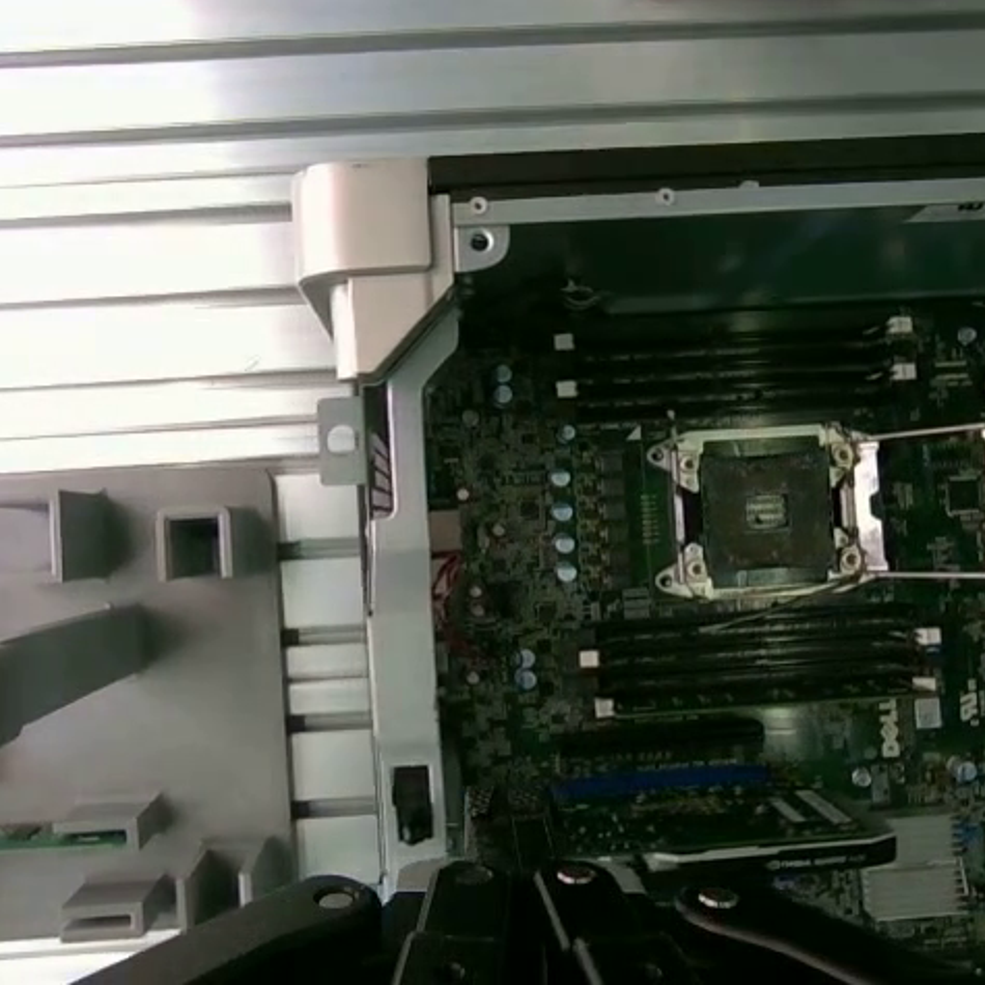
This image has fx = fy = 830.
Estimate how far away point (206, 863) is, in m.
0.35
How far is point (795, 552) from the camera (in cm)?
36.3
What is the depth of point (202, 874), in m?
0.34
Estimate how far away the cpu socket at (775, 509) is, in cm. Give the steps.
True size ≈ 8.0 cm
Opposite edges: (674, 516), (854, 505)
Size in pixels = √((854 - 674)² + (516 - 505)²) = 180 px
Depth = focal length · true size / size in pixels = 830 · 8.0 / 180 = 36.9 cm
